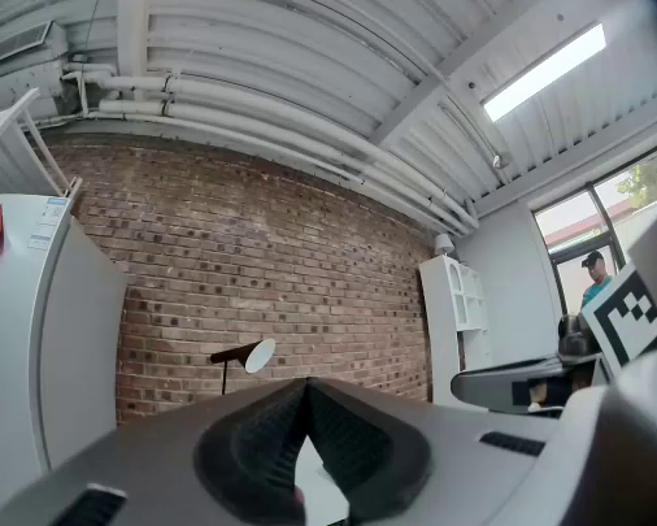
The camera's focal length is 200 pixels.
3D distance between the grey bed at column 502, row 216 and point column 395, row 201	grey bed not visible
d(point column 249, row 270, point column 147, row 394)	78.8 centimeters
